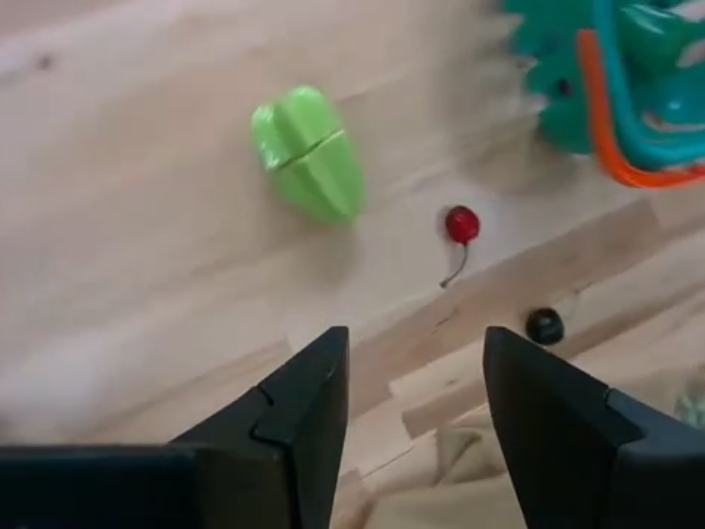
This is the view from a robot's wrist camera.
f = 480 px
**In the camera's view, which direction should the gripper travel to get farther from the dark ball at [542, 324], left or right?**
left

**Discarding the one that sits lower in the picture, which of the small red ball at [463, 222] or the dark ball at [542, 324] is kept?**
the small red ball

